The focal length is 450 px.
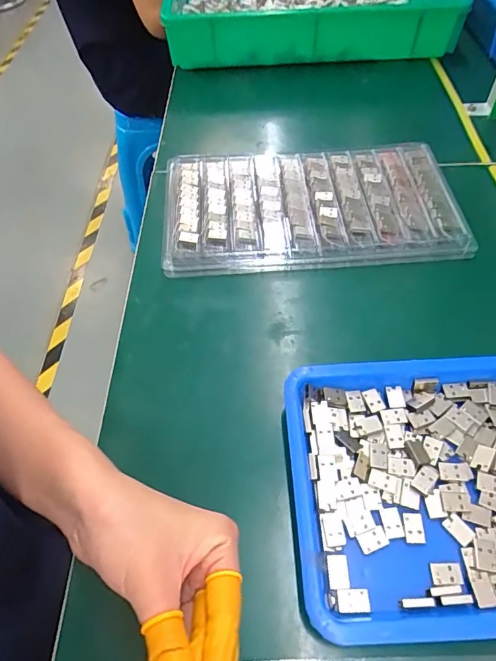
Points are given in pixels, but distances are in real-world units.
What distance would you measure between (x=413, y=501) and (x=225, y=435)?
0.138 meters

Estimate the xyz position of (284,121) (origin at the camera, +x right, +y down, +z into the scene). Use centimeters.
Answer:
(5.7, -32.6, 71.1)

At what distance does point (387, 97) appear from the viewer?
604 millimetres

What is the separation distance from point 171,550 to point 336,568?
0.110 m

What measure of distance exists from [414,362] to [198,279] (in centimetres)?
20.9

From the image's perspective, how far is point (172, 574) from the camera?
224 millimetres

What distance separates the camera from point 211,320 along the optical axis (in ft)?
1.339

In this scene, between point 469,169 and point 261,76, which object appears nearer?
point 469,169

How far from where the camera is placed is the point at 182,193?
0.489 metres

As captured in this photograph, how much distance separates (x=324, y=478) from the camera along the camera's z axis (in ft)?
0.994

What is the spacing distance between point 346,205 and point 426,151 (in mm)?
123

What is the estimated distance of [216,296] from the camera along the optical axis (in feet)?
1.386

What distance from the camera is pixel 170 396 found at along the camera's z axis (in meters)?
0.359

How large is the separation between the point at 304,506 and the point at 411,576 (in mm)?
74

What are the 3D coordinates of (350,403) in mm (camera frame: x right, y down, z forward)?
(77, 55, 339)

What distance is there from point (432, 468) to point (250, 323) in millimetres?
184

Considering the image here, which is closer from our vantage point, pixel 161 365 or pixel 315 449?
pixel 315 449

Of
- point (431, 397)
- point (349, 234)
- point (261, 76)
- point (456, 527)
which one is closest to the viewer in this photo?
point (456, 527)

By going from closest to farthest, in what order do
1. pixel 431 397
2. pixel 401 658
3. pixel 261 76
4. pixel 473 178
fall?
1. pixel 401 658
2. pixel 431 397
3. pixel 473 178
4. pixel 261 76

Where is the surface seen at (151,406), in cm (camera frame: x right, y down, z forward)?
(-7.5, 5.9, 35.3)

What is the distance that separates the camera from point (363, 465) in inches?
12.29

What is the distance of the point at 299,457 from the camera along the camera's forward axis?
0.308 meters

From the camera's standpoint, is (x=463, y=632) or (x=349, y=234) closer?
(x=463, y=632)
